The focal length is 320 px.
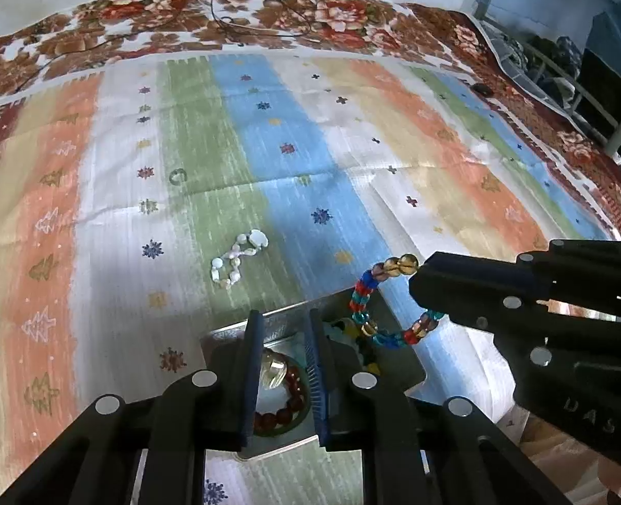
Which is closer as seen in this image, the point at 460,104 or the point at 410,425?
the point at 410,425

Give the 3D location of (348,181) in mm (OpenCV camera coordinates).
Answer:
(51, -93, 408)

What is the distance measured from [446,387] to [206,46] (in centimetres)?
77.4

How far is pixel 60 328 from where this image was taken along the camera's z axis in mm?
219

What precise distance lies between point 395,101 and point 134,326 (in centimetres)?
60.1

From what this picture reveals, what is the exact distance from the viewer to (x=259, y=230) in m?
0.339

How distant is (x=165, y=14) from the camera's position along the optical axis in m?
0.639

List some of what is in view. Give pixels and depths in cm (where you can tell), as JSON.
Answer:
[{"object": "metal tray", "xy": [401, 359], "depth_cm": 23.7}, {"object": "multicoloured bead bracelet", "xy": [368, 287]}, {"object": "small ring", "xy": [177, 176]}, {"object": "striped cloth", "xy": [328, 192], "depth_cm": 39.0}, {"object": "pale shell bracelet", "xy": [234, 255]}, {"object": "red bead bracelet", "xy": [295, 400]}]

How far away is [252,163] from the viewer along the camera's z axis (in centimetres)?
39.2

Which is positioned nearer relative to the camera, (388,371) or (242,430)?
(242,430)

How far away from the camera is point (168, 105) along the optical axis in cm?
43.3

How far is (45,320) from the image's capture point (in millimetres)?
218

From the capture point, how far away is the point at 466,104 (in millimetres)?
697

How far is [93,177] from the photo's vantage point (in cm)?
32.5

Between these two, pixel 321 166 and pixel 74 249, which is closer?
pixel 74 249

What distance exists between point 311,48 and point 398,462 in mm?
829

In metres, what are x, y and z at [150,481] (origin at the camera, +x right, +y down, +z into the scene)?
(-0.029, 0.045, 0.043)

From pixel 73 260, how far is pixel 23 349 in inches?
4.36
